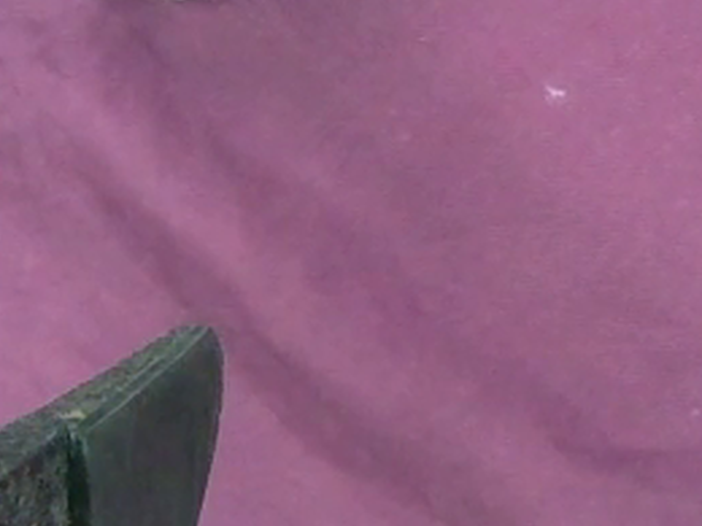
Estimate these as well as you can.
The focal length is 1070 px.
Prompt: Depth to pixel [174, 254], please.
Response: 289 mm, roughly.

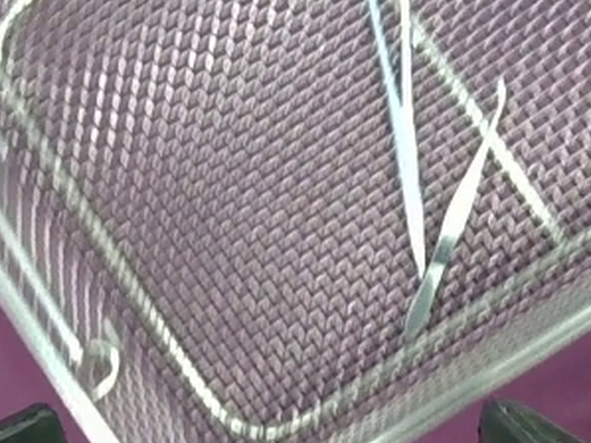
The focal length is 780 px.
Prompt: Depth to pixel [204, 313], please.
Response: 314 mm, roughly.

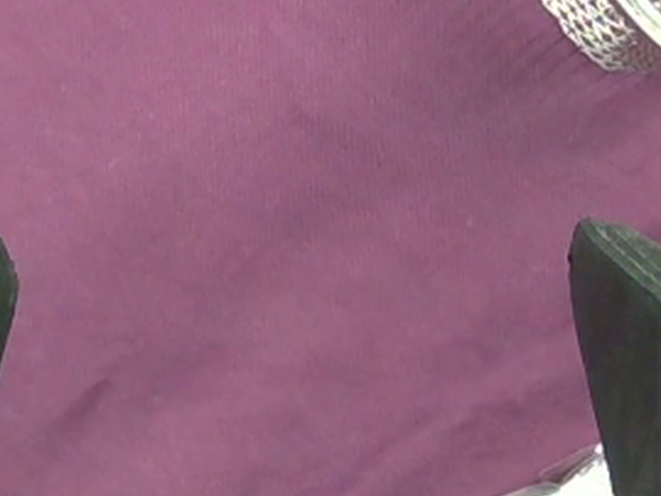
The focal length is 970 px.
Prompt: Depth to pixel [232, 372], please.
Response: 284 mm, roughly.

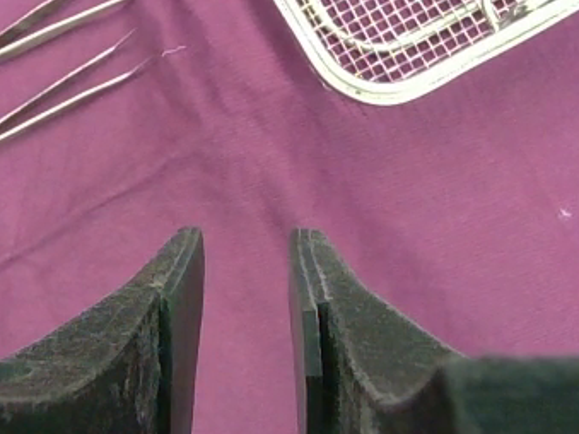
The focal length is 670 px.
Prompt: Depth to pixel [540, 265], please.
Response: 279 mm, roughly.

